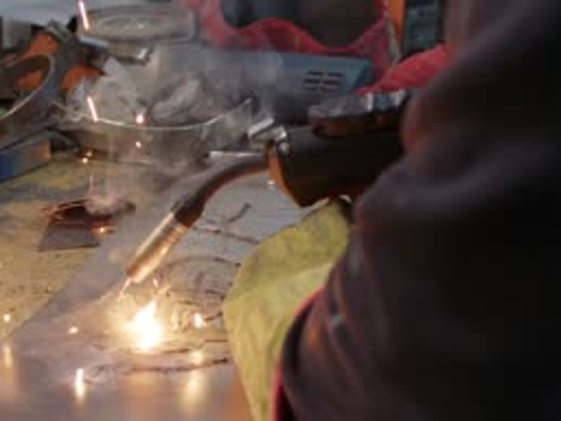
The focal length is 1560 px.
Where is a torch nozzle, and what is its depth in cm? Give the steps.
Pixel: (187, 215)
Edge pixels: (128, 275), (264, 156)
Span in pixels = sqrt((264 - 128)^2 + (275 - 156)^2) = 181 px
True span ≈ 13.7 cm
Distance = focal length * true span / span in pixels = 1560 * 13.7 / 181 = 118.1 cm
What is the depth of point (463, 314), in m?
0.800
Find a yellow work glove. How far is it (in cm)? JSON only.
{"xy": [279, 299], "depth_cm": 101.8}
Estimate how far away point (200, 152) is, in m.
1.492
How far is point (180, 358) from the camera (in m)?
1.113
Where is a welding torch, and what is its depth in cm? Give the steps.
Pixel: (294, 165)
Edge pixels: (126, 268), (413, 95)
Span in pixels = sqrt((413 - 126)^2 + (268 - 95)^2) = 335 px
True span ≈ 23.9 cm
Distance = focal length * true span / span in pixels = 1560 * 23.9 / 335 = 111.3 cm
